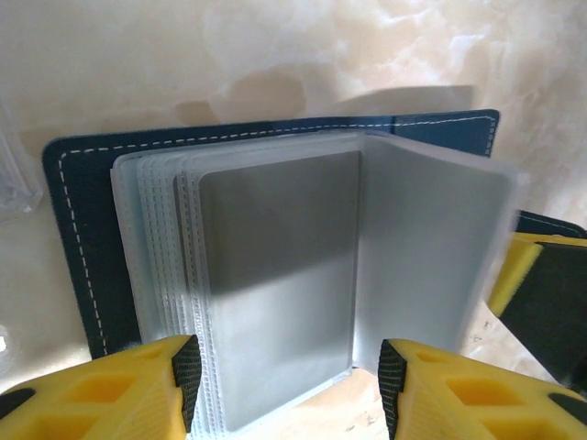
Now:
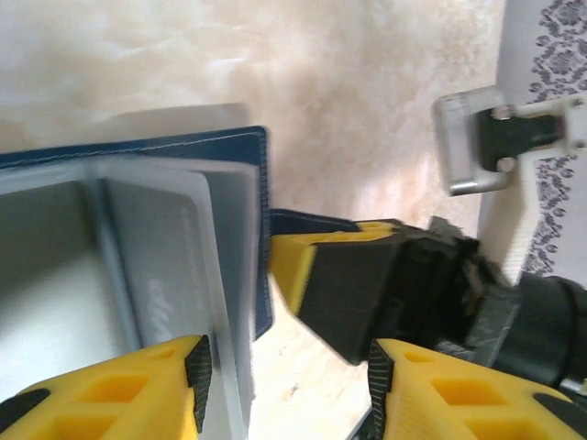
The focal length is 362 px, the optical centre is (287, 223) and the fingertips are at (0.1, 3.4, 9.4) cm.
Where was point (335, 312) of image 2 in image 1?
[553, 321]
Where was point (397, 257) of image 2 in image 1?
out of view
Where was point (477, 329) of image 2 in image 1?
out of view
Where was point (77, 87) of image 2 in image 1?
[347, 52]
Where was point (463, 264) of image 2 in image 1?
out of view
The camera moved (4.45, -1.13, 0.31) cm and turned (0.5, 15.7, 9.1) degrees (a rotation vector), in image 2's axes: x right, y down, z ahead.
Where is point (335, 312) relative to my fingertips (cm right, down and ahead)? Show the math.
Match in image 1: (553, 321)
Lens distortion: small
Without the rotation = (553, 321) rotated by (-0.5, -15.7, -9.1) degrees = (434, 280)
Parallax in x = 434 - 335 = 99 px
Pixels from centre = 434 - 287 = 147 px
Depth = (focal length × move right - pixels from centre × move ahead) / parallax = (362 × 4.45 - 147 × 0.31) / 99 = (1610.9 - 45.57) / 99 = 1565.33 / 99 = 15.8 cm
Right of the camera = (x - centre x) × depth / focal length = (335 - 287) × 15.8 / 362 = 2.1 cm
Down from the camera = (y - centre y) × depth / focal length = (312 - 223) × 15.8 / 362 = 3.9 cm
From the fingertips = (right, down, depth) - fingertips = (2.1, 3.9, 15.8) - (0.1, 3.4, 9.4) = (2.0, 0.5, 6.4) cm
Between the fingers? no
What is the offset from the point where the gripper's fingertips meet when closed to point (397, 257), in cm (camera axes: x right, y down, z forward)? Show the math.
Match in image 1: out of view, so can't triangulate
Depth by eye ≈ 14.6 cm
Right of the camera = (x - centre x) × depth / focal length = (397 - 287) × 14.6 / 362 = 4.4 cm
Down from the camera = (y - centre y) × depth / focal length = (257 - 223) × 14.6 / 362 = 1.4 cm
From the fingertips = (right, down, depth) - fingertips = (4.4, 1.4, 14.6) - (0.1, 3.4, 9.4) = (4.3, -2.0, 5.2) cm
Between the fingers? no
